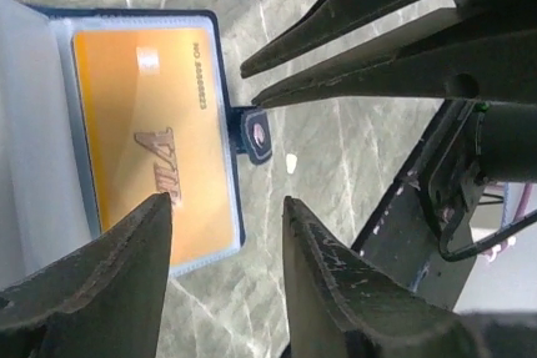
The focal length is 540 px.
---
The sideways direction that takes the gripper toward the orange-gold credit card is left.
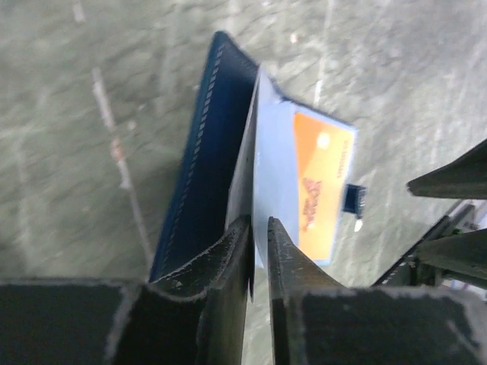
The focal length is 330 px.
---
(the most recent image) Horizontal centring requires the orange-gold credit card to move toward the left.
